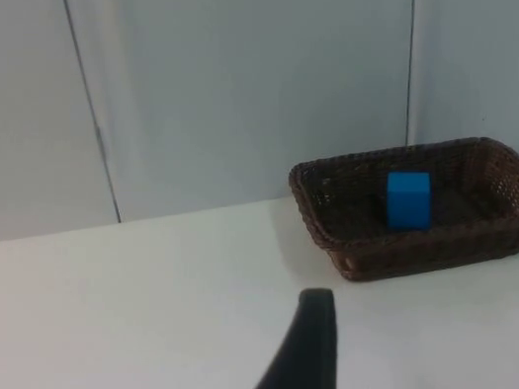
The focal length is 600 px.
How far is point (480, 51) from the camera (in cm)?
78.8
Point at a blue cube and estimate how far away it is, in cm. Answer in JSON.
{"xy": [409, 199], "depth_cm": 70.6}
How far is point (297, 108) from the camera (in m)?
0.771
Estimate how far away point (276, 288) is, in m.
0.674
